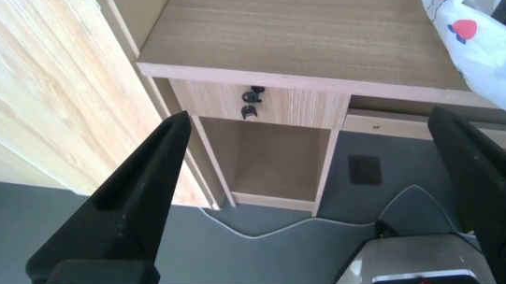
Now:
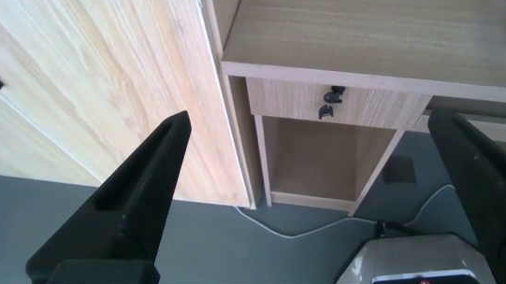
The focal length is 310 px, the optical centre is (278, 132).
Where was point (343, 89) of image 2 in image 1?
[263, 89]
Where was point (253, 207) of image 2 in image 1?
[217, 208]
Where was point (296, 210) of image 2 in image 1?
[260, 211]
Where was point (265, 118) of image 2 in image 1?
[202, 119]
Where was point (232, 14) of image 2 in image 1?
[153, 16]
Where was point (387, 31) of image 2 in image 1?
[307, 31]
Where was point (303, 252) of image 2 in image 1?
[265, 253]
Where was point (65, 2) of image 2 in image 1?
out of view
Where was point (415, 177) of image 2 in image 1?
[381, 178]
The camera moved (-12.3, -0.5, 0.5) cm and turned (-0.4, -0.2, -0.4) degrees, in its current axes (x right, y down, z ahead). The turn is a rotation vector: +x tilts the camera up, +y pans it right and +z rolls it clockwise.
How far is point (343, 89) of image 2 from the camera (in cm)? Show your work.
In image 1: (263, 89)
Lens distortion: small
Without the rotation = (263, 89) rotated by (0.4, 0.2, 0.4) degrees = (264, 87)
Shift in x = 264 - 343 = -79 px
Pixels from centre = 264 - 278 = -14 px
Depth = (focal length * move right - pixels from centre * move ahead) / shift = (310 * (-12.3) - (-14) * 0.5) / (-79) = (-3813 - (-7)) / (-79) = -3806 / (-79) = 48.2 cm
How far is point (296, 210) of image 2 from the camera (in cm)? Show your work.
In image 1: (260, 211)
Lens distortion: small
Without the rotation = (260, 211) rotated by (0.4, 0.2, 0.4) degrees = (261, 209)
Shift in x = 261 - 296 = -35 px
Pixels from centre = 261 - 278 = -17 px
Depth = (focal length * move right - pixels from centre * move ahead) / shift = (310 * (-12.3) - (-17) * 0.5) / (-35) = (-3813 - (-8.5)) / (-35) = -3804.5 / (-35) = 108.7 cm
